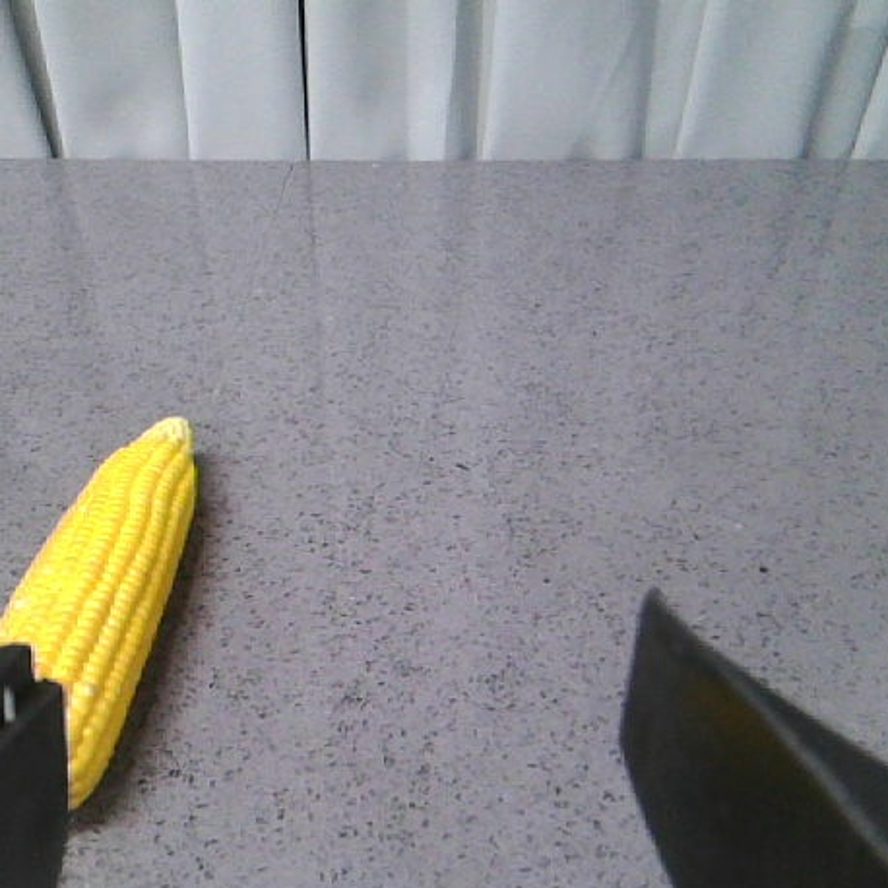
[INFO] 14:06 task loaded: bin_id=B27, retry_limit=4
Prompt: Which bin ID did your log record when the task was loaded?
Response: The log recorded bin ID B27.

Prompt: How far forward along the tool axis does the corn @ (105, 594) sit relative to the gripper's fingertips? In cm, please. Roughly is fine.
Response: 18 centimetres

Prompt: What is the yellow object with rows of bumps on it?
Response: An ear of corn

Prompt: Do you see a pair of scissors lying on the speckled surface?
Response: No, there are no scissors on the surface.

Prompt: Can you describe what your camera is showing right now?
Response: A yellow ear of corn lies on the left of a speckled grey surface, with pale curtain-like folds behind it and dark gripper fingers at the lower edges.

